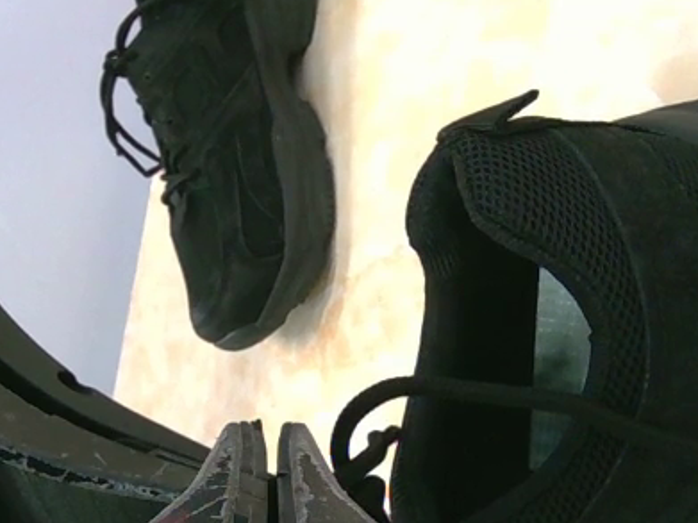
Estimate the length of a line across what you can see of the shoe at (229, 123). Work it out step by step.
True span: about 12.2 cm
Edge pixels: (108, 135), (316, 116)
Span in the image = sqrt((316 - 108)^2 + (135 - 116)^2) = 209 px
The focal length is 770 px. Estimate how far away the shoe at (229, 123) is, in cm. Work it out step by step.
Depth = focal length * true span / span in the image = 770 * 12.2 / 209 = 44.9 cm
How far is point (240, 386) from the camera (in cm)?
50.3
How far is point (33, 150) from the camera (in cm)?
71.2
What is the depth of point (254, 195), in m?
0.409
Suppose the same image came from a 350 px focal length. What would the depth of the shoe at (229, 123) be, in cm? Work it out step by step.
Depth = focal length * true span / span in the image = 350 * 12.2 / 209 = 20.4 cm
